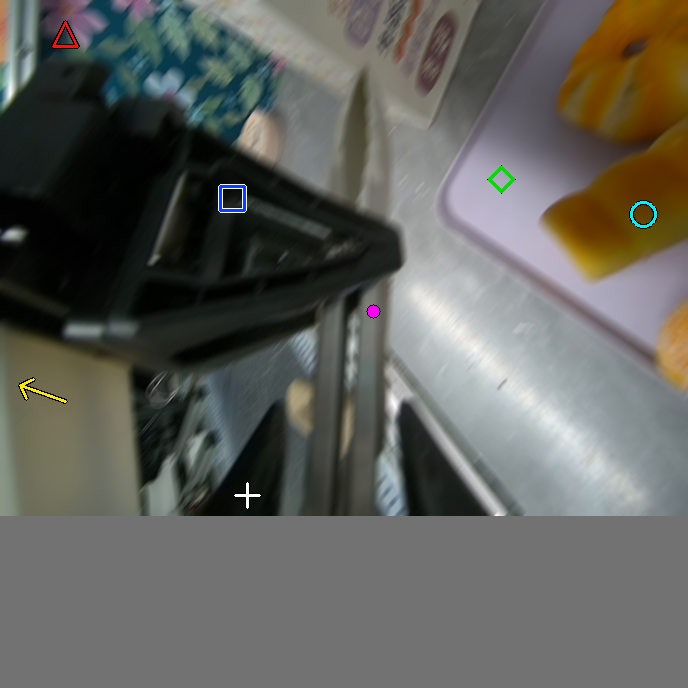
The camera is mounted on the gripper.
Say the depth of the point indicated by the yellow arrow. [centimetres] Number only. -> 6.9
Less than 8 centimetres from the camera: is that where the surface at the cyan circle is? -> No
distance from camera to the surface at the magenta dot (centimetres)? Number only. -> 9.6
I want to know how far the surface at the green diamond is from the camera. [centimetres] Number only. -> 28.1
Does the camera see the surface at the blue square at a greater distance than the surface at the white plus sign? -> Yes
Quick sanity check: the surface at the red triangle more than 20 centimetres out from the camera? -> Yes
